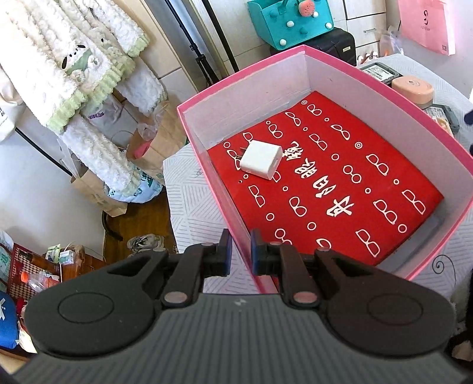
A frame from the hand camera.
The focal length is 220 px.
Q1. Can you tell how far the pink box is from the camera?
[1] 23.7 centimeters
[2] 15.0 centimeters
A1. 1

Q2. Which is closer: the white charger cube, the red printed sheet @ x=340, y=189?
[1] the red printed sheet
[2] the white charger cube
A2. 1

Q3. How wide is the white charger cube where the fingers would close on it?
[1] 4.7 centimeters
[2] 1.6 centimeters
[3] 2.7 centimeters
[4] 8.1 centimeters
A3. 1

